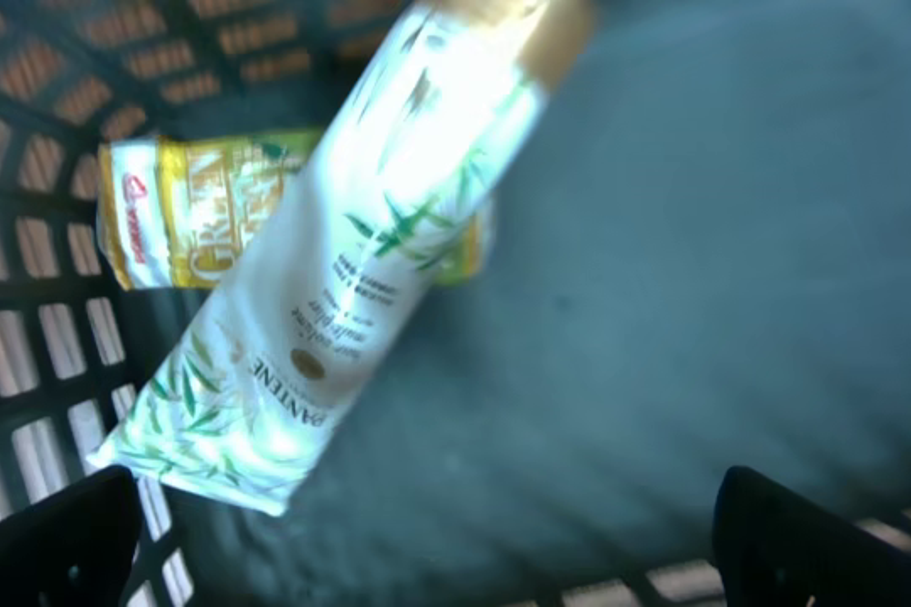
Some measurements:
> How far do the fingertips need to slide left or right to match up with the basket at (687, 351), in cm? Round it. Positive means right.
11
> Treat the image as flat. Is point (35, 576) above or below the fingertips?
below
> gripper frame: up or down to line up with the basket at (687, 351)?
down
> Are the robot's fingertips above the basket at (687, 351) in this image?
no
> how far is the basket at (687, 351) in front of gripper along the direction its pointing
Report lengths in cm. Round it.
13
